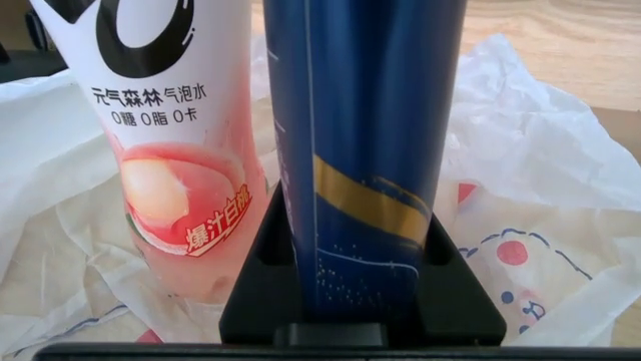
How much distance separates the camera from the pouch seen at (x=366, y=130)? about 0.049 meters
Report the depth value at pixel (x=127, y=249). about 0.164 meters
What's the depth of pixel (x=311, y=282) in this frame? about 0.064 meters
